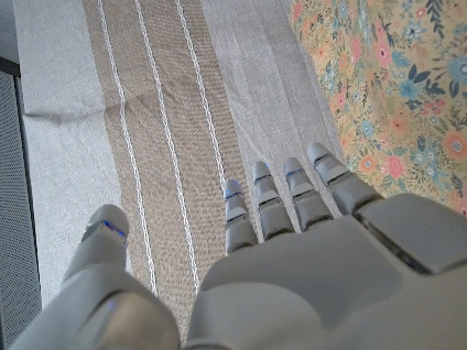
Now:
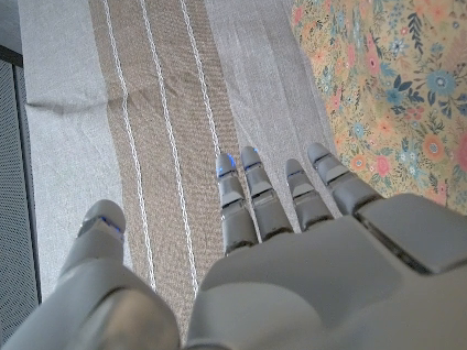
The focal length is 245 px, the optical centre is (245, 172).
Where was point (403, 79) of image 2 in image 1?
[420, 69]
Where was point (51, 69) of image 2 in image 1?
[48, 79]
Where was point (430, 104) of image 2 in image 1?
[452, 95]
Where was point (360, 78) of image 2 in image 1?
[368, 72]
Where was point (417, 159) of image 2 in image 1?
[437, 158]
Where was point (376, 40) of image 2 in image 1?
[386, 26]
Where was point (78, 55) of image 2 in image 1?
[75, 63]
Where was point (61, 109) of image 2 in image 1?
[58, 118]
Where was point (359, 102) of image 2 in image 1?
[367, 99]
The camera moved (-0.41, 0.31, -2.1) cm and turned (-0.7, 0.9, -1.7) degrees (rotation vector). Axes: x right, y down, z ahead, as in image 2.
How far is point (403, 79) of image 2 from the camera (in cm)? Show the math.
In image 1: (420, 69)
Lens distortion: small, but non-square pixels can throw off triangulation
Depth ≈ 18.3 cm
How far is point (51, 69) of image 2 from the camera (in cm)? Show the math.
In image 1: (48, 79)
Lens distortion: small, but non-square pixels can throw off triangulation
Depth ≈ 70.8 cm
